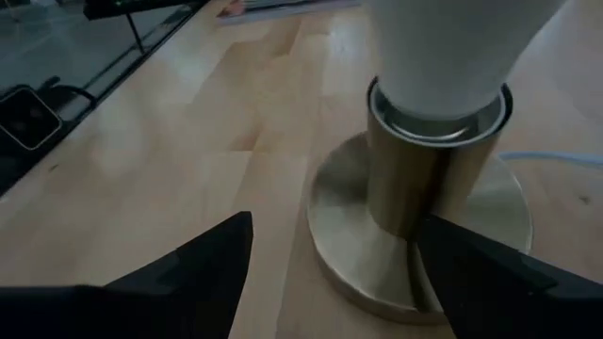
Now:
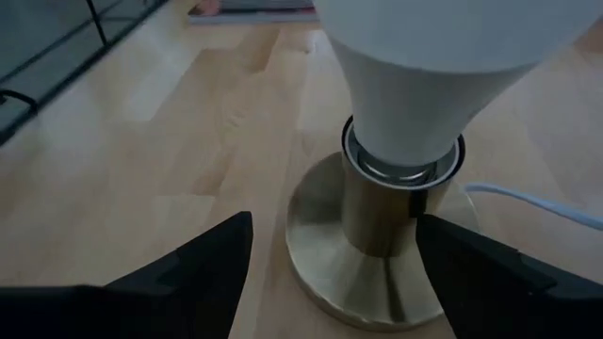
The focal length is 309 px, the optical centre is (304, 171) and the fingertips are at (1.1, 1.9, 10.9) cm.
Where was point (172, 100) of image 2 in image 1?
[208, 85]
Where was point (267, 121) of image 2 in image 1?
[294, 92]
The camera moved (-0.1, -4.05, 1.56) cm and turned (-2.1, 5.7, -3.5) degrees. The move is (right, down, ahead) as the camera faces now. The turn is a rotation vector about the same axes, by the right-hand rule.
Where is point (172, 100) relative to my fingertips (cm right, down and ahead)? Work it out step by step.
Match in image 1: (208, 85)
Lens distortion: small
With the camera's turn undone = (208, 85) rotated by (2.1, -5.7, 3.5) degrees = (178, 62)
Disparity in y = 62 − 100 = -38 px
Pixels from centre = 62 − 171 = -109 px
Depth = (focal length × move down − pixels from centre × move ahead) / disparity = (309 × (-4.05) − (-109) × 1.56) / (-38) = (-1251.45 − (-170.04)) / (-38) = -1081.41 / (-38) = 28.5 cm
Right of the camera = (x − centre x) × depth / focal length = (172 − 304) × 28.5 / 309 = -12.2 cm
Down from the camera = (y − centre y) × depth / focal length = (100 − 171) × 28.5 / 309 = -6.5 cm
From the fingertips = (right, down, depth) − fingertips = (-12.2, -6.5, 28.5) − (1.1, 1.9, 10.9) = (-13.3, -8.4, 17.6) cm
Between the fingers? no
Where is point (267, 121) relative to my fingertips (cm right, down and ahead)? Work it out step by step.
Match in image 1: (294, 92)
Lens distortion: small
With the camera's turn undone = (294, 92) rotated by (2.1, -5.7, 3.5) degrees = (268, 78)
Disparity in y = 78 − 121 = -43 px
Pixels from centre = 78 − 171 = -93 px
Depth = (focal length × move down − pixels from centre × move ahead) / disparity = (309 × (-4.05) − (-93) × 1.56) / (-43) = (-1251.45 − (-145.08)) / (-43) = -1106.37 / (-43) = 25.7 cm
Right of the camera = (x − centre x) × depth / focal length = (267 − 304) × 25.7 / 309 = -3.1 cm
Down from the camera = (y − centre y) × depth / focal length = (121 − 171) × 25.7 / 309 = -4.2 cm
From the fingertips = (right, down, depth) − fingertips = (-3.1, -4.2, 25.7) − (1.1, 1.9, 10.9) = (-4.2, -6.1, 14.8) cm
Between the fingers? no
